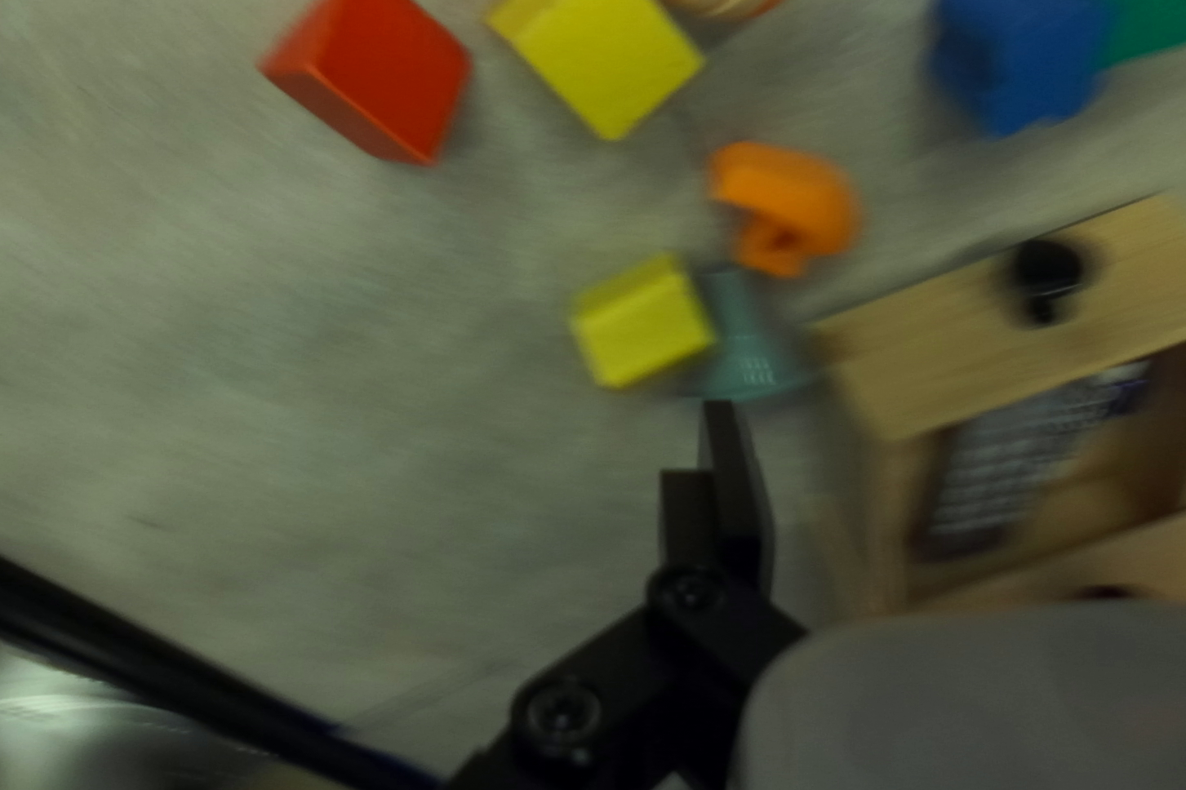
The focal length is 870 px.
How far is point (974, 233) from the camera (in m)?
0.35
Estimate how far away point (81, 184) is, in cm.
24.8
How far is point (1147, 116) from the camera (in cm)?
32.5
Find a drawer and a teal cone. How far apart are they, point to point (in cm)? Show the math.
Drawer: at (1049, 355), depth ≈ 30.4 cm
Teal cone: at (747, 347), depth ≈ 31.8 cm
Offset across the image ≈ 10.4 cm
Depth offset = 31.8 - 30.4 = 1.4 cm
Straight-line distance = √(offset across the image² + depth offset²) = √(10.4² + 1.4²) = 10.5 cm
